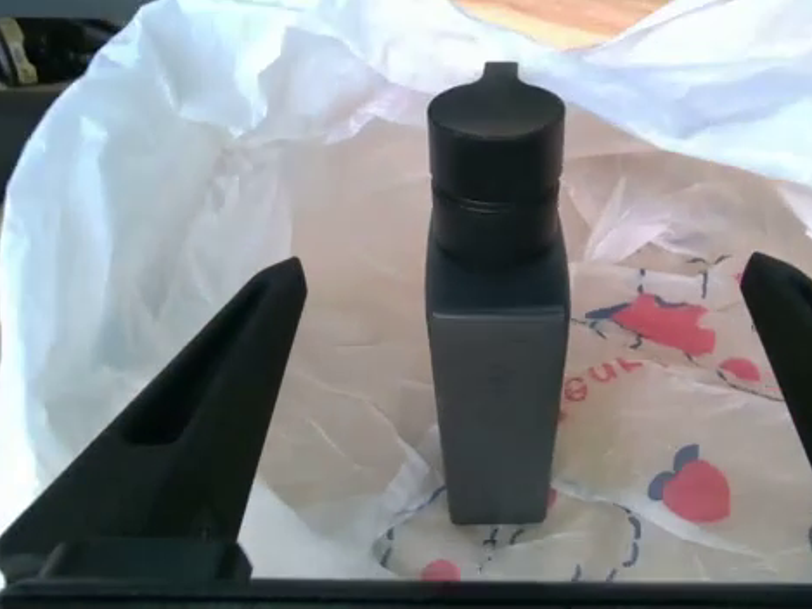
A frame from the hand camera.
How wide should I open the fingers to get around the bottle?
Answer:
3.3 cm
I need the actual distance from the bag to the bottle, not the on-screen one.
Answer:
9.1 cm
